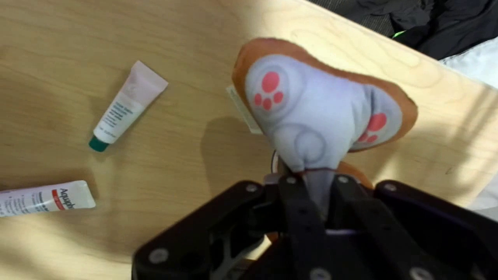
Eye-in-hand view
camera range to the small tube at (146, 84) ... 20 cm
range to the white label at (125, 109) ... 20 cm
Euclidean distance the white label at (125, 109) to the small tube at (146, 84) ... 2 cm
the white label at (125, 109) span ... 4 cm
